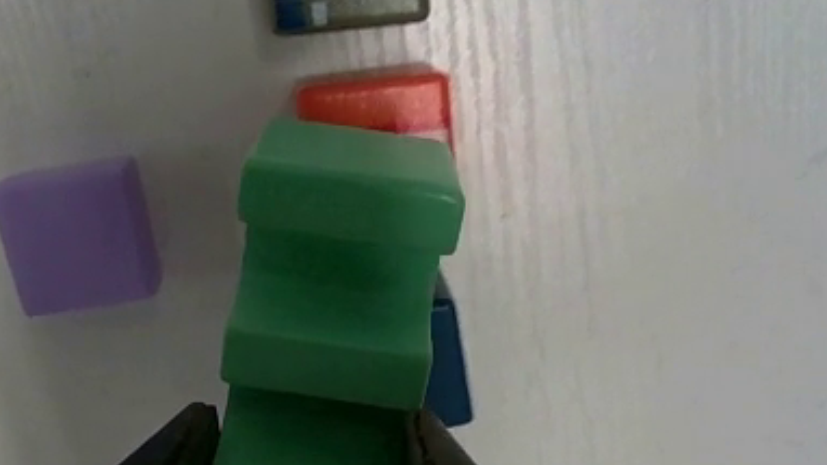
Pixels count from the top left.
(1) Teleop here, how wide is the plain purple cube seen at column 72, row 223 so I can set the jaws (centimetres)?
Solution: Edge to edge, the plain purple cube seen at column 72, row 223 spans 3cm.
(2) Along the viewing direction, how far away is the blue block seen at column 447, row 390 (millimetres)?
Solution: From the viewpoint of this photo, the blue block seen at column 447, row 390 is 183mm away.
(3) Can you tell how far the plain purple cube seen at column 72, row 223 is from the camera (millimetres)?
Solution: The plain purple cube seen at column 72, row 223 is at a depth of 182mm.
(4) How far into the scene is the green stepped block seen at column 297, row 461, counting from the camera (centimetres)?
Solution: From where the picture was taken, the green stepped block seen at column 297, row 461 is about 13cm away.
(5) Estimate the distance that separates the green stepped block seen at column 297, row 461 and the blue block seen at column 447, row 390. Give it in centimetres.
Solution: In the real scene, the green stepped block seen at column 297, row 461 and the blue block seen at column 447, row 390 are separated by 6cm, point to point.
